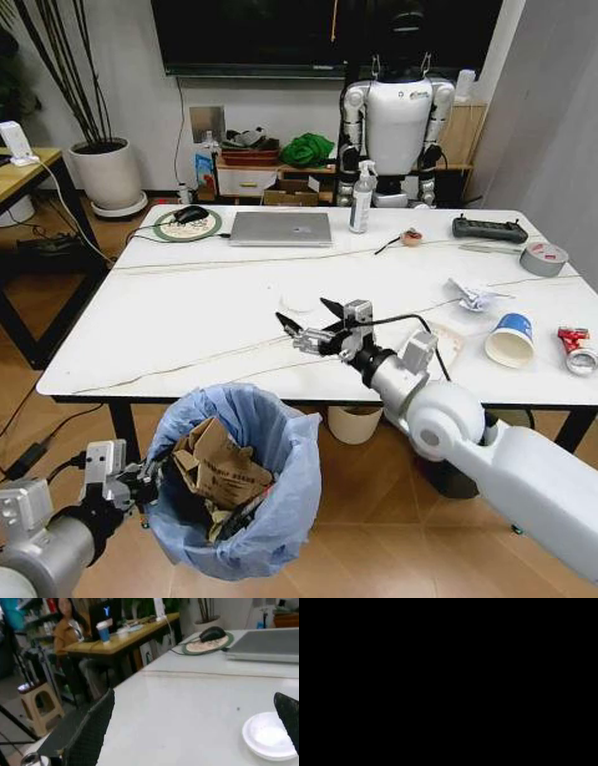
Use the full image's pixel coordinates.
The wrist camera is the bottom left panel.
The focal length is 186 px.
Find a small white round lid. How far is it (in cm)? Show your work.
Position in the image: (269, 736)
Opposite edges: (254, 714), (277, 761)
Size in the image = sqrt((277 - 254)^2 + (761 - 714)^2) = 52 px
True size: about 8.4 cm
Distance = focal length * true size / size in the image = 186 * 8.4 / 52 = 30.0 cm
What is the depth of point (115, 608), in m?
1.762
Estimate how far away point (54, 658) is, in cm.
278.5
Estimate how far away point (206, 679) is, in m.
0.537
